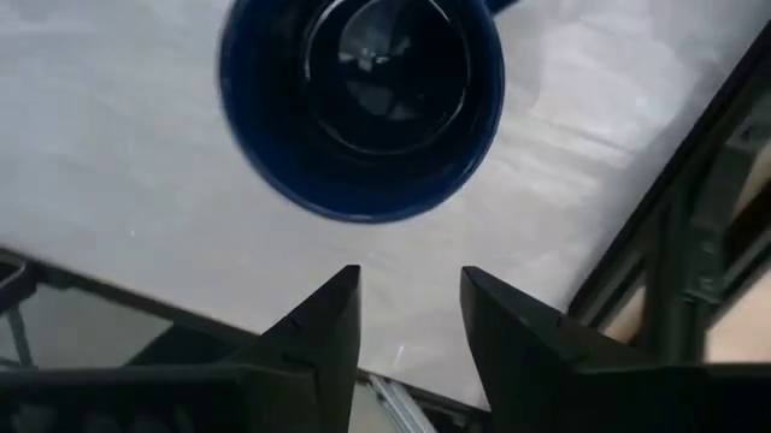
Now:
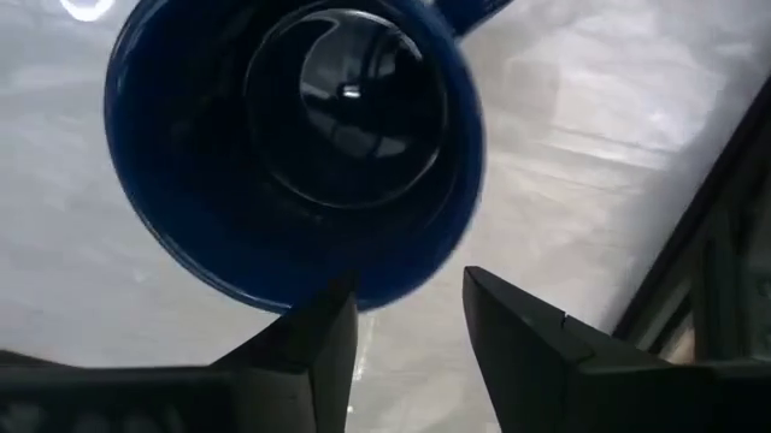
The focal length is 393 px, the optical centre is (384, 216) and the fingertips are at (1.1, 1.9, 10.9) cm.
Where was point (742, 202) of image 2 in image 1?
[697, 175]
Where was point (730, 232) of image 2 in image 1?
[683, 202]
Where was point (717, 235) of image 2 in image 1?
[673, 204]
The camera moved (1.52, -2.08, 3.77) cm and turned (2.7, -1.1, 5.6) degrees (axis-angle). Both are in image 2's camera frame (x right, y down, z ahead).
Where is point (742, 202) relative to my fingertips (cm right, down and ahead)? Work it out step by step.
In image 1: (697, 175)
Lens distortion: small
Corrected for the turn = (697, 175) rotated by (-2.7, 1.1, -5.6) degrees = (703, 162)
Shift in y = 162 - 202 = -40 px
Pixels from centre = 162 - 216 = -54 px
Depth = (focal length * move down - pixels from centre * move ahead) / shift = (393 * (-2.08) - (-54) * 3.77) / (-40) = (-817.44 - (-203.58)) / (-40) = -613.86 / (-40) = 15.3 cm
Right of the camera ≈ 14.2 cm
Down from the camera ≈ -0.5 cm
From the fingertips = (right, down, depth) - fingertips = (14.2, -0.5, 15.3) - (1.1, 1.9, 10.9) = (13.1, -2.4, 4.4) cm
Would closing now pinch that exact spot? no
